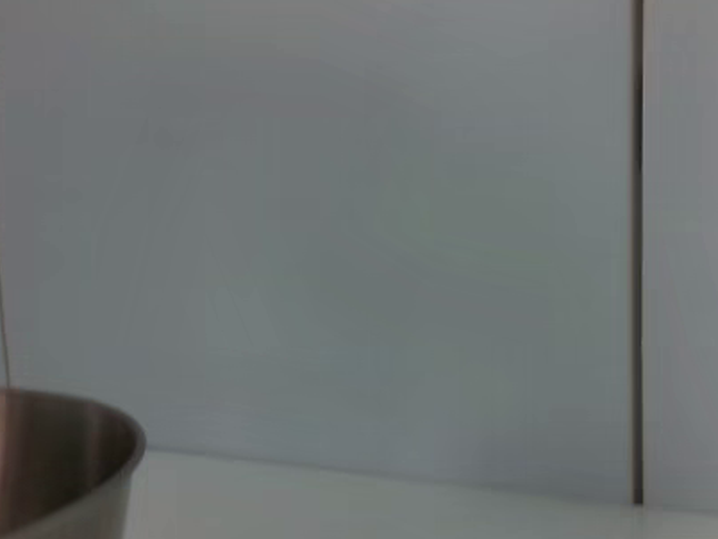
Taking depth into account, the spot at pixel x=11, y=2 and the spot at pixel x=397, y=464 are 0.349 meters apart.
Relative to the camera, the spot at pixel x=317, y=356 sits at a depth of 0.592 meters.
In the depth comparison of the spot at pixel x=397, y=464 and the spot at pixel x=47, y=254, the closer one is the spot at pixel x=397, y=464.
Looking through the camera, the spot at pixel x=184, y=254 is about 0.622 meters away.
